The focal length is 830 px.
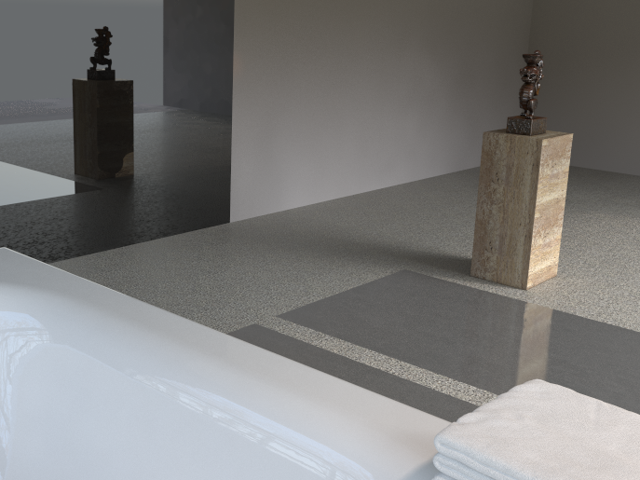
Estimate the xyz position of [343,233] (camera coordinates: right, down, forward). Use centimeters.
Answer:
(13, -4, 469)

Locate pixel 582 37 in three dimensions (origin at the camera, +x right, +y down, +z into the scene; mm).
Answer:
(2201, -1699, 7007)

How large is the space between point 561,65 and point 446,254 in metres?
3.50

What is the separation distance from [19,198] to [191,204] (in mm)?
1073

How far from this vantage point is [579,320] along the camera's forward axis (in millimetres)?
3510

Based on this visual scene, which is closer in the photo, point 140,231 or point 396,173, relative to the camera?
point 140,231

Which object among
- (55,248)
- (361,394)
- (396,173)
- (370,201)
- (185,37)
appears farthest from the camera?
(396,173)

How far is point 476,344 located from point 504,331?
0.67ft

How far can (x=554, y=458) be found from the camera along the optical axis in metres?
1.13

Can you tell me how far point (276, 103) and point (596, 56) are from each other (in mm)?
3359

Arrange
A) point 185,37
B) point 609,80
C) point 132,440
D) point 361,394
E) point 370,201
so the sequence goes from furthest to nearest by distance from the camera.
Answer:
1. point 609,80
2. point 370,201
3. point 185,37
4. point 132,440
5. point 361,394

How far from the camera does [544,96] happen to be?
24.0ft

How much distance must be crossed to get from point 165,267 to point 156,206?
1.74 ft

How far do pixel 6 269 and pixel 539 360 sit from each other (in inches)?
74.8

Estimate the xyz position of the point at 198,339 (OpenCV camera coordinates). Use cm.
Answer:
(-26, 22, 178)

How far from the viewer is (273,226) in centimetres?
476

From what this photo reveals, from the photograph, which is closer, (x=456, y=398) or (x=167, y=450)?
(x=167, y=450)

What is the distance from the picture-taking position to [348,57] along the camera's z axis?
17.6 ft

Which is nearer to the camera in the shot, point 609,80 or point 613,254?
point 613,254

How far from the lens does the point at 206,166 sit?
15.0ft

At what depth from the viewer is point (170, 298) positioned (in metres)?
3.51

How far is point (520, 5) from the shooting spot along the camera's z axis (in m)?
7.05

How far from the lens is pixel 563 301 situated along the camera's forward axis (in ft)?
12.2
